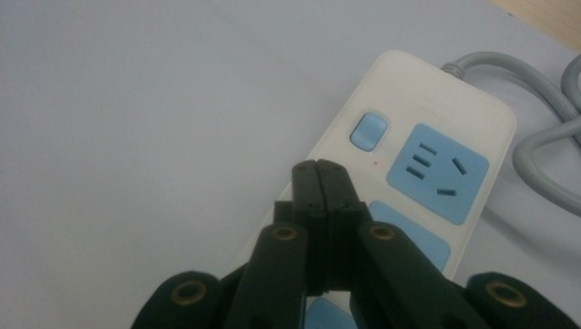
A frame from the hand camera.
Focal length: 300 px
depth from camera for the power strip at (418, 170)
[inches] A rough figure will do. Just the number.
5

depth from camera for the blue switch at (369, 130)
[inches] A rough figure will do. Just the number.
5

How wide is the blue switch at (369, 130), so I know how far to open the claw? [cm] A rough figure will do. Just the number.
1

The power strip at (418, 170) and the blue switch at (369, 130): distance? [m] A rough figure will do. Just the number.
0.03

